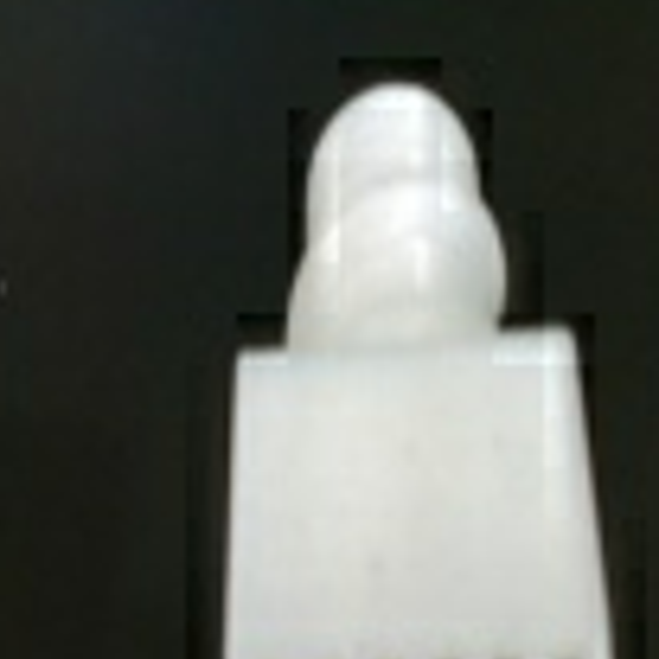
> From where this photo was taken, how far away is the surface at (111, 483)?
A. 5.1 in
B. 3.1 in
A. 5.1 in
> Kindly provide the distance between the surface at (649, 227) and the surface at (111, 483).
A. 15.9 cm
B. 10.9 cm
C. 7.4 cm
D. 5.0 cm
C. 7.4 cm
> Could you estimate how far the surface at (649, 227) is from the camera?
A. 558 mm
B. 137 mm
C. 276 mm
B. 137 mm
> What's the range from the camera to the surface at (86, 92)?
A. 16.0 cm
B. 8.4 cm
A. 16.0 cm
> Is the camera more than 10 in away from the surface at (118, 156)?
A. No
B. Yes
A. No
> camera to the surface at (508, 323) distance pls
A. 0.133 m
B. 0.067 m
A. 0.133 m
